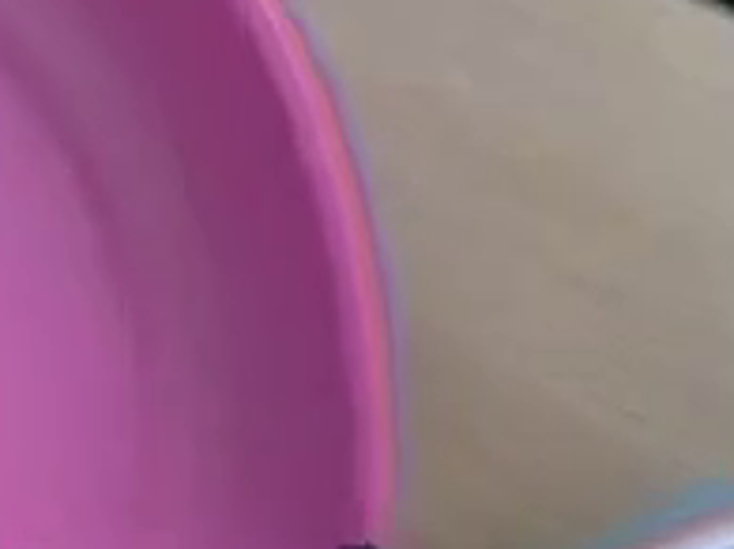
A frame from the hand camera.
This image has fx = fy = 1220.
What's the depth of point x=615, y=272 in this frame? (Unit: inches)
Answer: 6.1 inches
From where this photo was taken, how far away is point x=551, y=24? (Unit: inches)
Answer: 6.1 inches
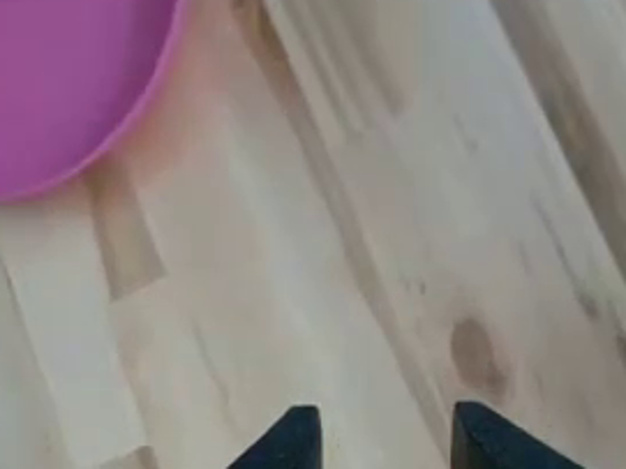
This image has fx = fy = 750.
What's the depth of point x=3, y=72 in this frame? (Unit: inches)
Answer: 15.6 inches
From where this photo was taken, how far away is point x=379, y=172? (Unit: inches)
Answer: 13.0 inches
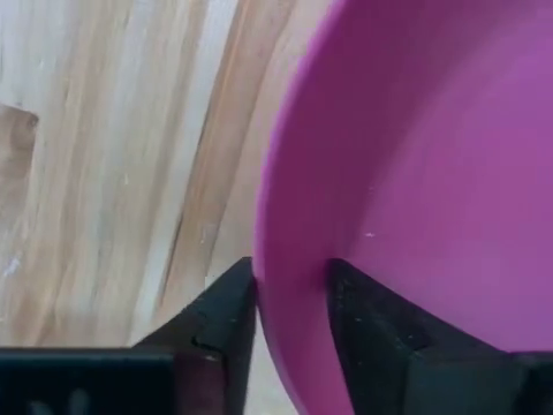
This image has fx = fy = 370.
What's the depth of point x=423, y=135 in this frame? (Unit: inches)
Answer: 4.1 inches
From where this photo was taken, how far away is point x=235, y=148? (Unit: inches)
Answer: 4.1 inches
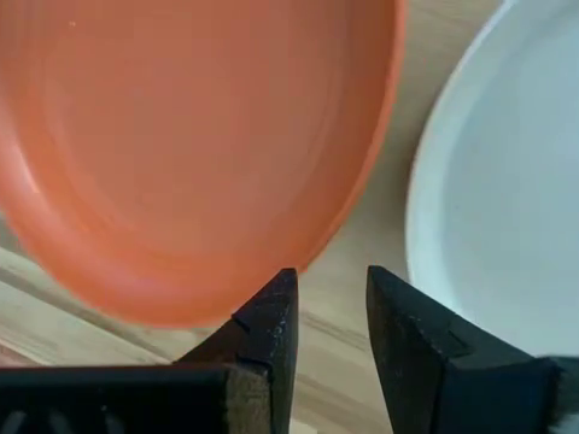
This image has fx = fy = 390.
What's the depth of point x=411, y=347 in this frame? (Unit: inches)
Answer: 2.9 inches
From where this photo was taken, how far away is point x=538, y=76? (Unit: inches)
Answer: 10.4 inches
